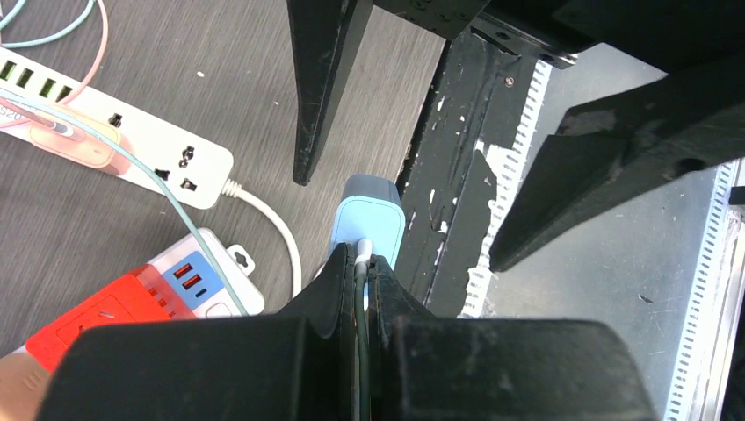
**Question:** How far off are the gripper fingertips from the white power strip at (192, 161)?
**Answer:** roughly 186 millimetres

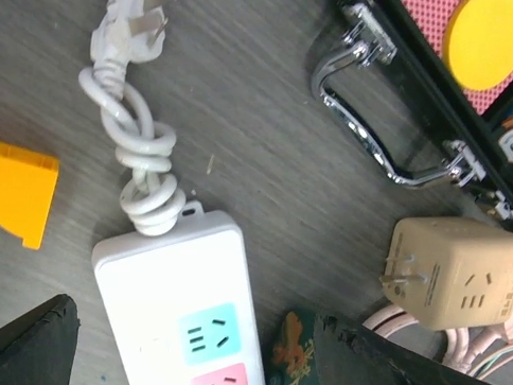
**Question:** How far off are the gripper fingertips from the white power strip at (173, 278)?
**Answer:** roughly 89 millimetres

